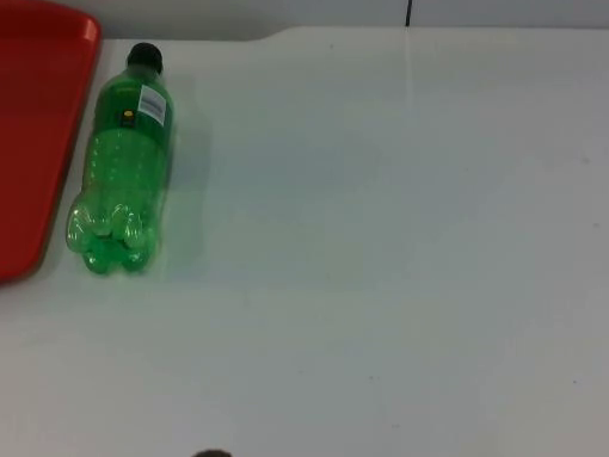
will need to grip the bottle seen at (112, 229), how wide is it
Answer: 59 mm
